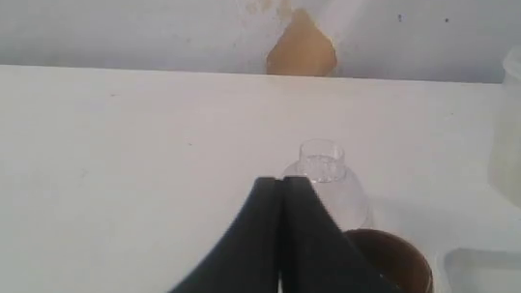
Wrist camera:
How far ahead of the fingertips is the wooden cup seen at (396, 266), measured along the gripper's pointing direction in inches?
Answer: Approx. 5.6 inches.
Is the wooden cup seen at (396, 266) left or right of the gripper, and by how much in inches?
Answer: 3.0 inches to the right.
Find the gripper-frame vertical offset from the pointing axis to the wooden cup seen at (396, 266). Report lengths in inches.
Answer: 5.8 inches down.
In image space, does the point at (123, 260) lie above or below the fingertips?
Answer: Below.
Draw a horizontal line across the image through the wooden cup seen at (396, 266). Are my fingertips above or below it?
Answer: Above.
